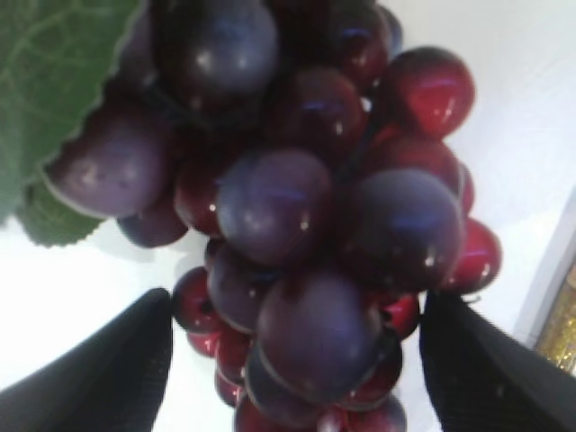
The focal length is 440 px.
how far is the grapes at 297,234 off the gripper line vertically in the hand cam
[cm]
Answer: up: 4.4
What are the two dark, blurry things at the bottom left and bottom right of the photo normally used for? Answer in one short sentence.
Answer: They are gripper fingers, used for grasping and holding objects.
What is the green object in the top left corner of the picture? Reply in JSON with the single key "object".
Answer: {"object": "leaf"}
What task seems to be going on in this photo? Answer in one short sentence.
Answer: The gripper seems to be reaching for or handling a bunch of grapes.
depth of the grapes at 297,234
[cm]
Answer: 6.8
